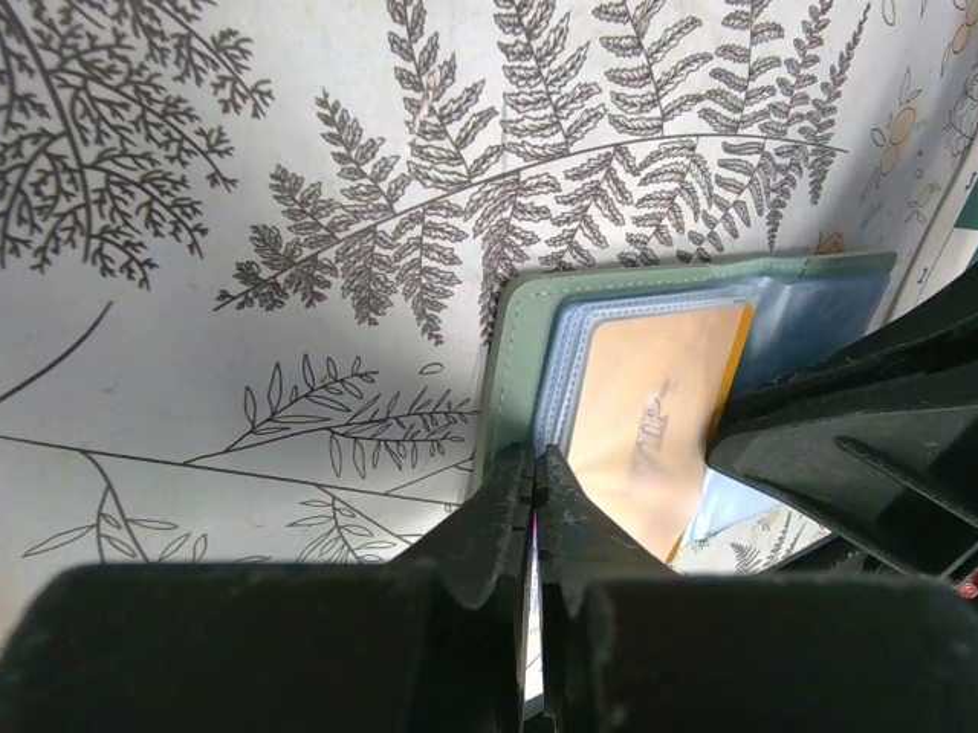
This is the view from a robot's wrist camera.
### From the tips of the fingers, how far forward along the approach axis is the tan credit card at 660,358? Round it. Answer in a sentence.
Along the gripper's pointing direction, the tan credit card at 660,358 lies ahead of the fingertips by 1in.

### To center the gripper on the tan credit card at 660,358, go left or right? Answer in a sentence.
From the hand's current position, the tan credit card at 660,358 is to the right.

